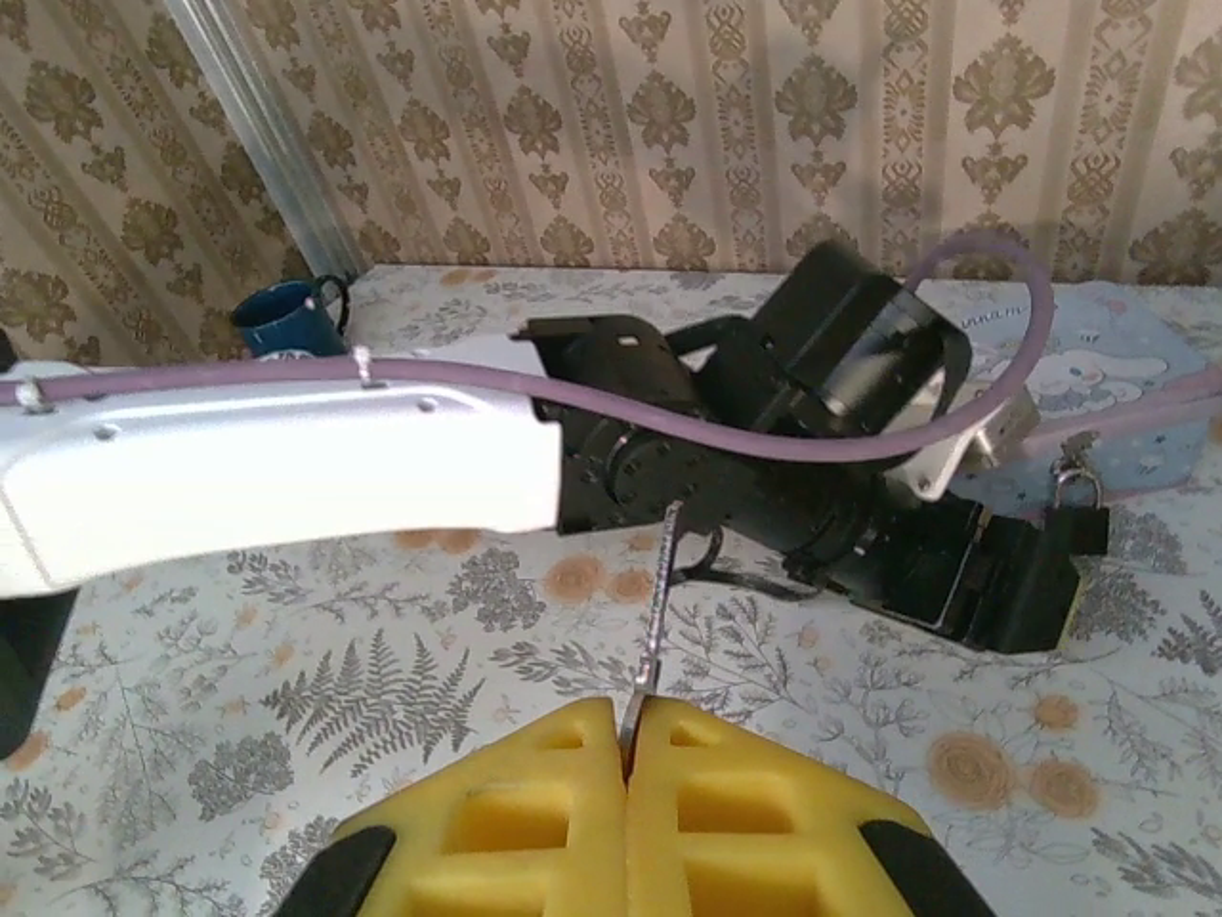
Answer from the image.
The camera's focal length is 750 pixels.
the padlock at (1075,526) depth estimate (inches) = 17
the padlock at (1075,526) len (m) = 0.05
